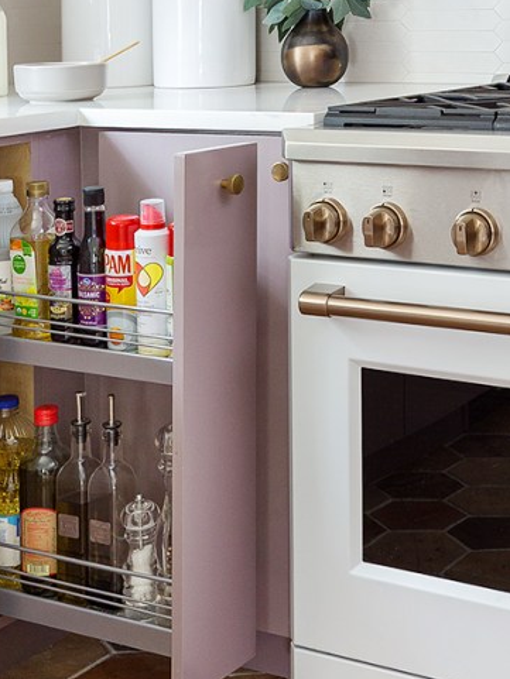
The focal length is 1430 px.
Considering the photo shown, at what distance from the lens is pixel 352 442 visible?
2.00 metres

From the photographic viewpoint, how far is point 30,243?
2202 mm

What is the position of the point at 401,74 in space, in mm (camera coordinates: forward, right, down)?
(2642, 275, -497)

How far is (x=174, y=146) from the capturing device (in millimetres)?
2176

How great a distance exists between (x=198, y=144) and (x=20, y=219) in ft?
1.03

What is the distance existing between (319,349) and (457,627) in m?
0.42

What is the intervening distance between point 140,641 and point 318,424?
1.39 ft

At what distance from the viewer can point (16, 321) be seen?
220cm

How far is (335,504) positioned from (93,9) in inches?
48.2

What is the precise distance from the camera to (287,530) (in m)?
2.14

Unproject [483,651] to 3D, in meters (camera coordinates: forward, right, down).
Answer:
(1.93, 0.31, 0.42)

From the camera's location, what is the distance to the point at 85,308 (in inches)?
85.2

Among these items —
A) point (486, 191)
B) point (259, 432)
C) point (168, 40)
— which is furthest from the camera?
point (168, 40)

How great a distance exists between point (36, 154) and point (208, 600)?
0.74m

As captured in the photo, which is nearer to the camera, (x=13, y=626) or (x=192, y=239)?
(x=192, y=239)

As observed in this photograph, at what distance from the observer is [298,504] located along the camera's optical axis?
2074mm

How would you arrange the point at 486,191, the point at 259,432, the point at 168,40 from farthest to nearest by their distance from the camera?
the point at 168,40
the point at 259,432
the point at 486,191

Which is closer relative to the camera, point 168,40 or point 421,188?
point 421,188

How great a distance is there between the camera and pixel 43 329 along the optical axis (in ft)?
7.18

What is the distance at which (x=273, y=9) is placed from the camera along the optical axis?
8.23 feet

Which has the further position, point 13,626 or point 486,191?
point 13,626

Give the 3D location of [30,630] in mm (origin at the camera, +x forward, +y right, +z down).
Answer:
(2477, -384, 497)

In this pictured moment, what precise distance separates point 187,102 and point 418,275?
63cm
